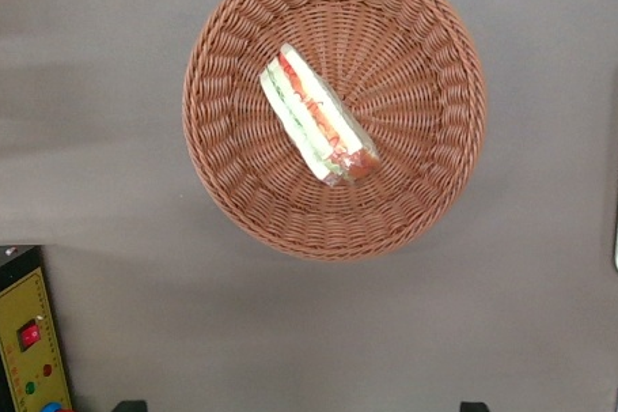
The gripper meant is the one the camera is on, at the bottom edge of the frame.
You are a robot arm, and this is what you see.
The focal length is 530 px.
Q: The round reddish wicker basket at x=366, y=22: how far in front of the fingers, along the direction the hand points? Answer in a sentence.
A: The fingertips would come level with the round reddish wicker basket after a forward move of 396 mm.
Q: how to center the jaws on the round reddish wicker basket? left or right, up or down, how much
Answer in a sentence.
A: The end effector points straight at the round reddish wicker basket after shifting 33 mm right and 206 mm up.
